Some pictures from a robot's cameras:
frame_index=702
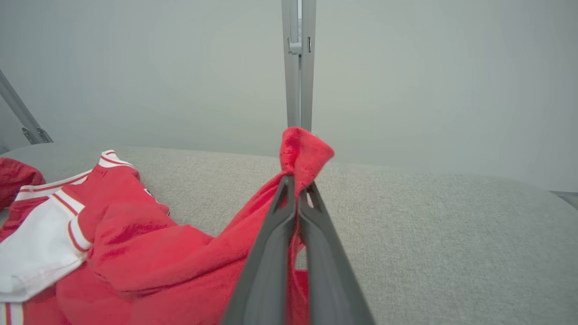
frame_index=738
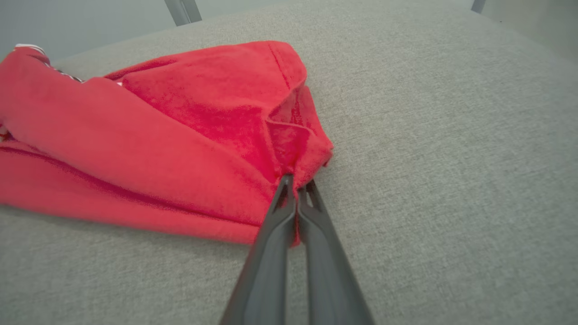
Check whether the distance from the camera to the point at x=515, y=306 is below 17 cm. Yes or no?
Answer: Yes
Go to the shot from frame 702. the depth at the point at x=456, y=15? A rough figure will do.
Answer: 37 cm
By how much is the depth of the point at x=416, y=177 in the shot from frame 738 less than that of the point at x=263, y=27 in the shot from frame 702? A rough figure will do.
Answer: 31 cm
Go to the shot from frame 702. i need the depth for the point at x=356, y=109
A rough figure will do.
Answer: 50 cm
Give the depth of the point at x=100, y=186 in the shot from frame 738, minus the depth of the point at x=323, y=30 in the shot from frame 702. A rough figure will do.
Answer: -28 cm
